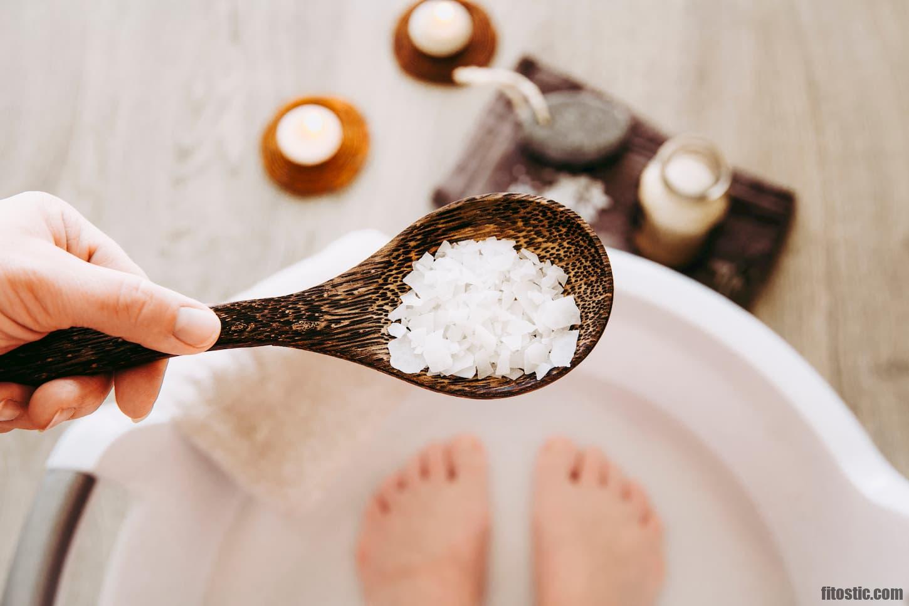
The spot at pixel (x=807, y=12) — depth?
768 millimetres.
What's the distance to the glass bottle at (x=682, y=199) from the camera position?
634 millimetres.
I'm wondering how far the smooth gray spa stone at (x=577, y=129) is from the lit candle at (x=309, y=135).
214 millimetres.
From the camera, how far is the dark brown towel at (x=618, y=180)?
713 millimetres.
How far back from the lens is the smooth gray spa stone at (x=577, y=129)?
711 millimetres.
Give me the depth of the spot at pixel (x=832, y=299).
710 millimetres.
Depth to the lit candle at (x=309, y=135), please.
718 millimetres.
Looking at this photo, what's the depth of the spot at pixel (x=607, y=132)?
709 millimetres.
